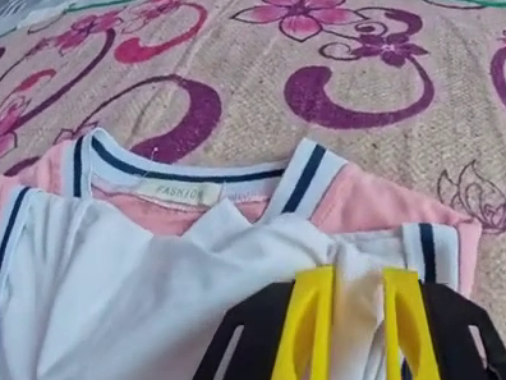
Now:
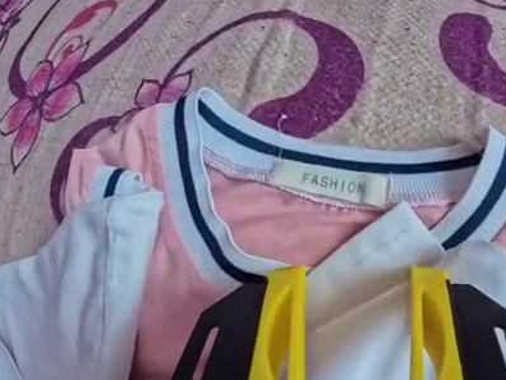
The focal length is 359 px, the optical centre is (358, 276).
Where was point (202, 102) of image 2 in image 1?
[95, 139]
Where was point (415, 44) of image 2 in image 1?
[265, 91]
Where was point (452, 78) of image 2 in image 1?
[290, 113]
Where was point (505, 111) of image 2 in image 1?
[329, 131]
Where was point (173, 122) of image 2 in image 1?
[73, 153]
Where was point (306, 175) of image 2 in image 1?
[160, 187]
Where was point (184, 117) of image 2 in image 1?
[81, 149]
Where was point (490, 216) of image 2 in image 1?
[300, 205]
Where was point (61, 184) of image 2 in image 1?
out of view
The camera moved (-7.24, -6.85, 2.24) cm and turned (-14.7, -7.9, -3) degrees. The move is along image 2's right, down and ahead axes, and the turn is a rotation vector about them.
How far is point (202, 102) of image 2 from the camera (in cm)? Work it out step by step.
In image 1: (95, 139)
Lens distortion: too large to triangulate
Depth ≈ 19.9 cm
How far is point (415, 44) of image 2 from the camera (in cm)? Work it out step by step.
In image 1: (265, 91)
Lens distortion: too large to triangulate
Depth ≈ 21.4 cm
